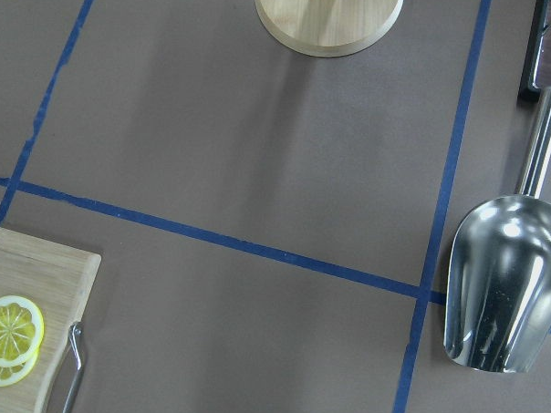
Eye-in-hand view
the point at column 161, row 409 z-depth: 362 mm
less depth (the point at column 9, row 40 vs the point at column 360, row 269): The point at column 360, row 269
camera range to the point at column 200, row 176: 400 mm
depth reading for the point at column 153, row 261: 388 mm
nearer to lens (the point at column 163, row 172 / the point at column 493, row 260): The point at column 493, row 260
